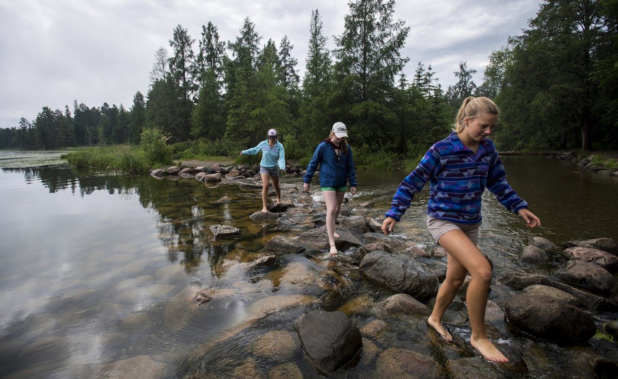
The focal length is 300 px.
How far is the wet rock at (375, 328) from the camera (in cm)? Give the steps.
Edge pixels: (362, 335), (384, 321)
True size ≈ 28.2 cm
Size in the image = √((384 − 362)² + (335 − 321)²) = 26 px
Depth = focal length × true size ÷ size in the image = 300 × 28.2 ÷ 26 = 325.4 cm
